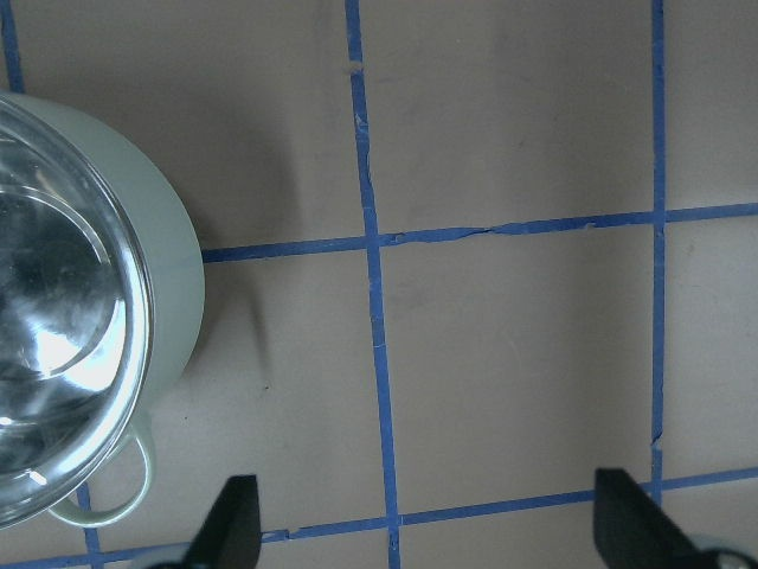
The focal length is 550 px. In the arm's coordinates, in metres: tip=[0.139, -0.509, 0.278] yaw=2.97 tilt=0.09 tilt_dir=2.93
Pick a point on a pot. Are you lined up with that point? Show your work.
Pot: pixel (103, 287)
Spot straight below the gripper: (366, 325)
Error right in the picture ≈ -0.181 m
Error up in the picture ≈ 0.039 m
Picture right, in the arm's axes = (cos(yaw), sin(yaw)) = (cos(2.97), sin(2.97)) = (-0.985, 0.171)
Picture up, in the arm's axes = (-sin(yaw), cos(yaw)) = (-0.171, -0.985)
Move = error right · picture right + error up · picture up = -0.181 · (-0.985, 0.171) + 0.039 · (-0.171, -0.985) = (0.172, -0.069) m
Goal = tip + move = (0.139, -0.509) + (0.172, -0.069) = (0.311, -0.578) m
Distance to move = √(0.172² + (-0.069)²) = 0.185 m
Lined up (within 0.02 m)? 0.185 ≥ 0.02, so no
